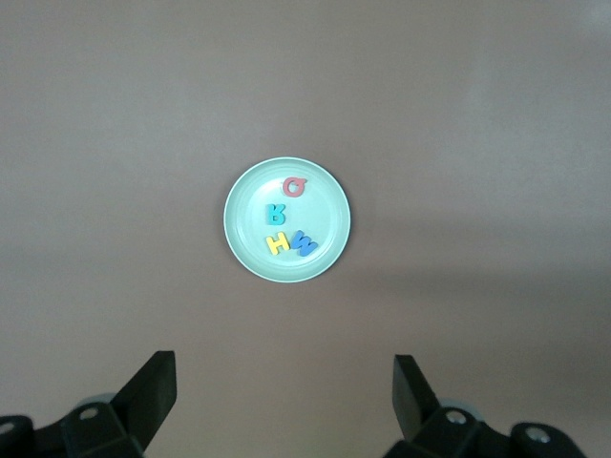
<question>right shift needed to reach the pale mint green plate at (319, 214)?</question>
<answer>Yes</answer>
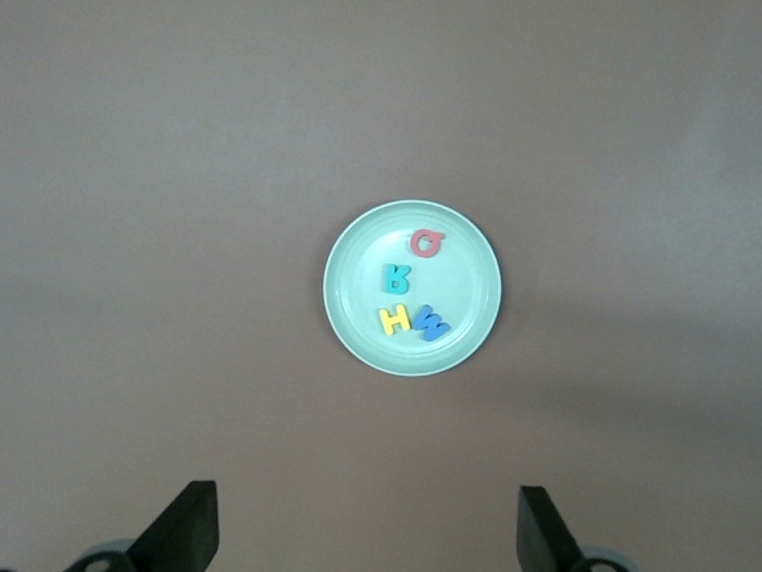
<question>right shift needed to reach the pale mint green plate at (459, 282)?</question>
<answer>Yes</answer>
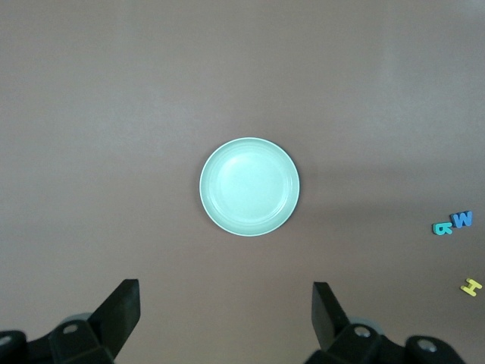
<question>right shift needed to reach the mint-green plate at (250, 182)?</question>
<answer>Yes</answer>
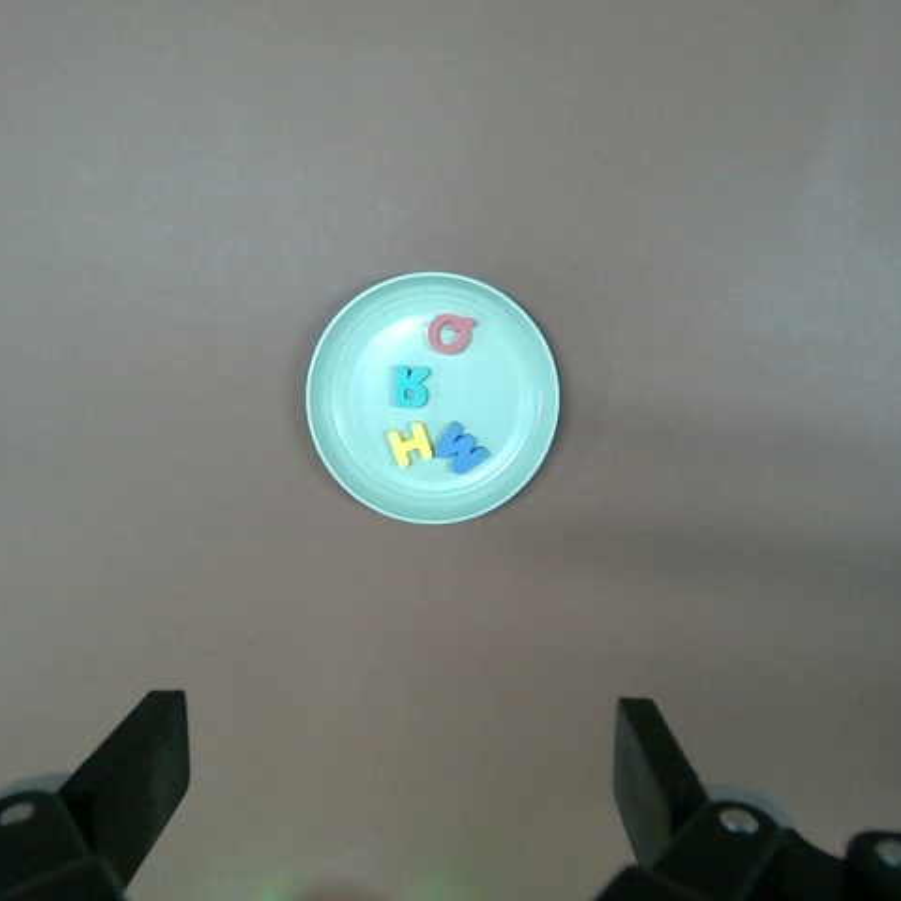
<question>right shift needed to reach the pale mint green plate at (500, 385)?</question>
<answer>Yes</answer>
